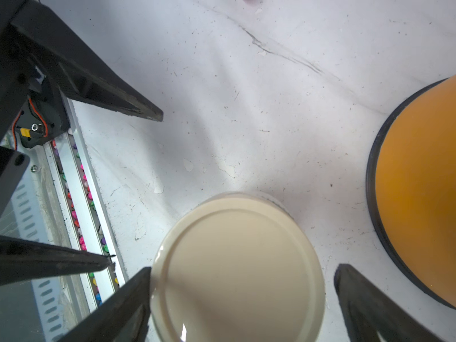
camera-to-flat beige lid at column 237, row 266 distance: 8.8 cm
lateral gap from the jaws to the flat beige lid at column 237, row 266: left: 0.3 cm
the flat beige lid at column 237, row 266 vert. offset from the tool axis, wrist cam: up: 1.1 cm
